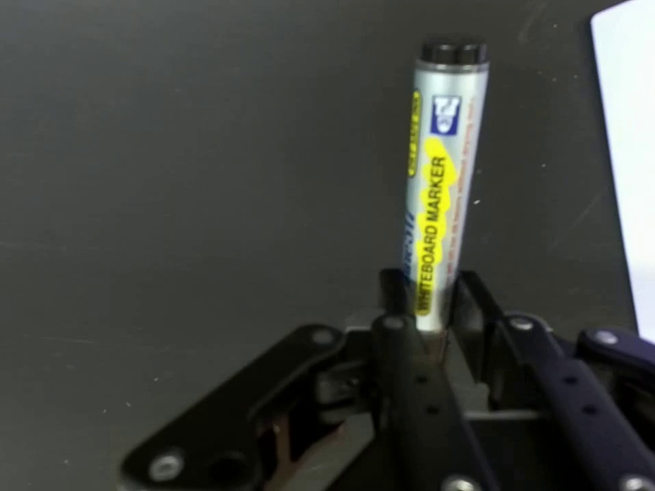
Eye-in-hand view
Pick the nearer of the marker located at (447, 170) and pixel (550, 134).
The marker located at (447, 170)
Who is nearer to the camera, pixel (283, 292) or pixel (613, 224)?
Pixel (613, 224)
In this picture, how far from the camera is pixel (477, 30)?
17.1 centimetres
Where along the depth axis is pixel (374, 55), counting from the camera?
17.9 centimetres
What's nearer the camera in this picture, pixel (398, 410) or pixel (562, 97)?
Pixel (398, 410)
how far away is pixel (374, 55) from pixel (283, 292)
11.5 centimetres
